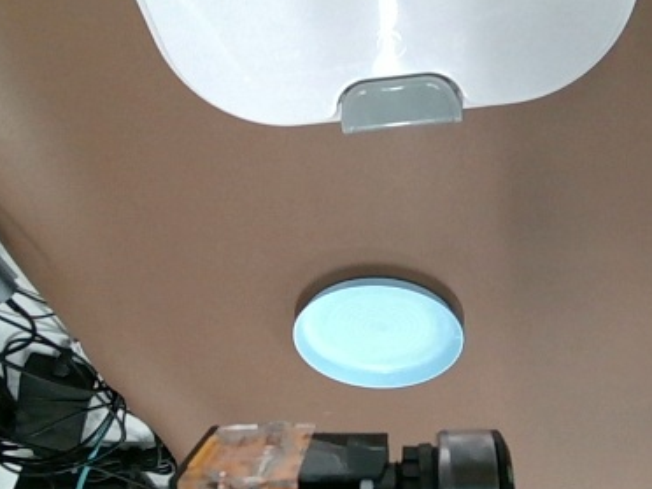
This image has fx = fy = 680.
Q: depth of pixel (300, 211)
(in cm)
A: 63.5 centimeters or so.
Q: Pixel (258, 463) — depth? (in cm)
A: About 14.0 centimeters.
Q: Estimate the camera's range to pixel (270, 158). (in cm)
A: It's about 59.5 centimeters away.
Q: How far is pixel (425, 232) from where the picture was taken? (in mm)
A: Around 637 millimeters.
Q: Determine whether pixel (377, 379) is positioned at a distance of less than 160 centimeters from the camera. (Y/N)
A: Y.
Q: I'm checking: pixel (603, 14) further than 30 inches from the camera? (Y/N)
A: N.
